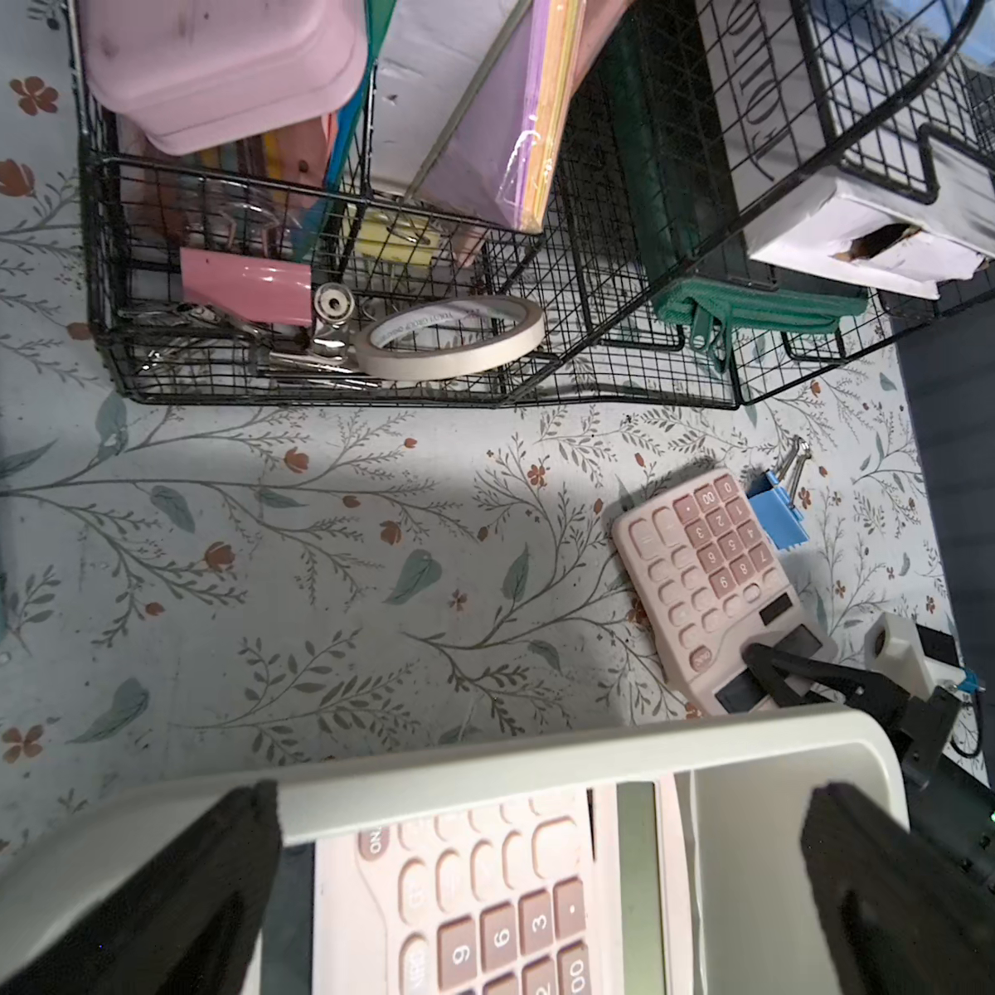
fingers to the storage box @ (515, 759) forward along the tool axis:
3.9 centimetres
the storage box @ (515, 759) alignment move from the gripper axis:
left 0.5 centimetres, then down 3.5 centimetres
